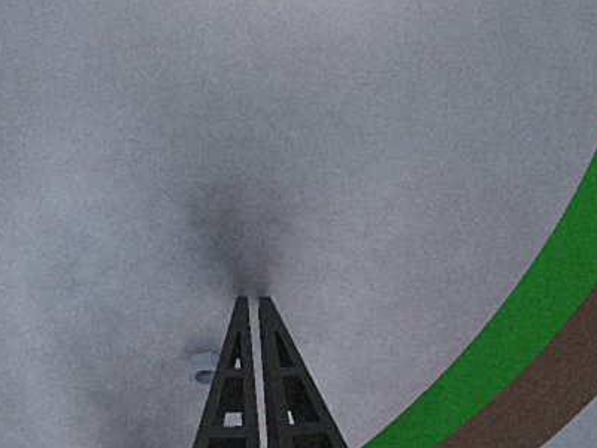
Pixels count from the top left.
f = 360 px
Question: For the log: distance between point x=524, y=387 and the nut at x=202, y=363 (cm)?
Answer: ~244.6 centimeters

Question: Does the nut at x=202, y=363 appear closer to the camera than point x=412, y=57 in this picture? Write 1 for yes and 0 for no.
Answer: 0

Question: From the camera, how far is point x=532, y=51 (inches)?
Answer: ~4.7 inches

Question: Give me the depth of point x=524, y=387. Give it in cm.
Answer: ~183.8 centimeters

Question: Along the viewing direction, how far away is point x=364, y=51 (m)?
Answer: ~0.108 meters

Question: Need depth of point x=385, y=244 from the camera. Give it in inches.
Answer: ~5.7 inches

